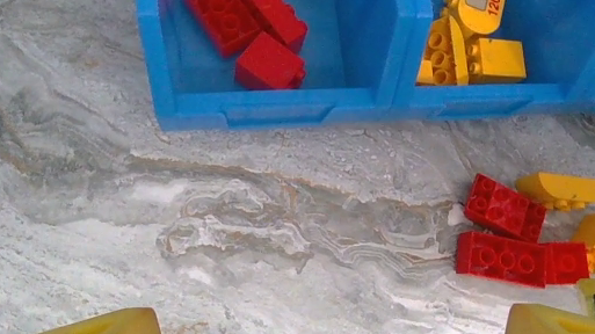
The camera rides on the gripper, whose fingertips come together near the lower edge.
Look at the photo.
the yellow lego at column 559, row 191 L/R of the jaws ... Right
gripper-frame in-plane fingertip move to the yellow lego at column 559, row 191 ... Right by 17.7 cm, down by 10.0 cm
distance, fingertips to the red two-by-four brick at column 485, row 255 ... 27.4 cm
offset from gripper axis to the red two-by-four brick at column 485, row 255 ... Right by 11.6 cm, down by 13.8 cm
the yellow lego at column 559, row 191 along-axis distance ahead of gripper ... 23.7 cm
